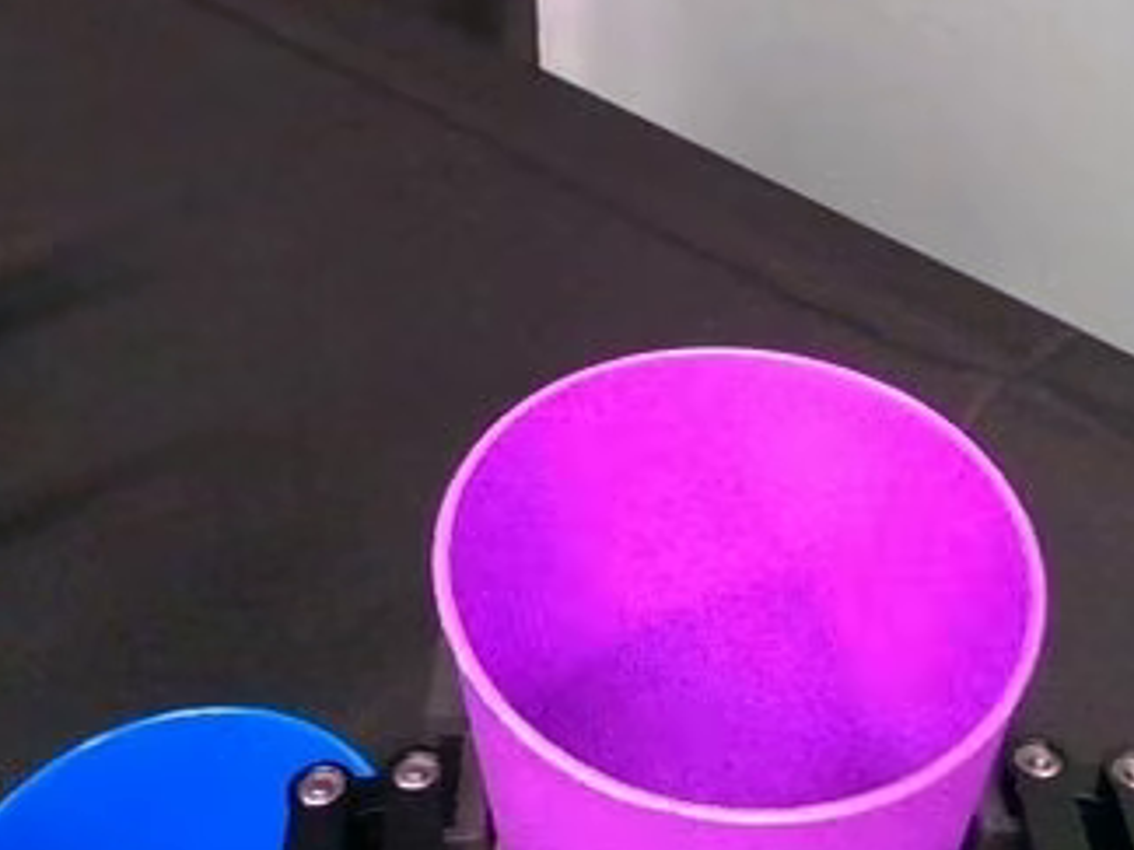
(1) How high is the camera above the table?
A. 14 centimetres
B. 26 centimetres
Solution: B
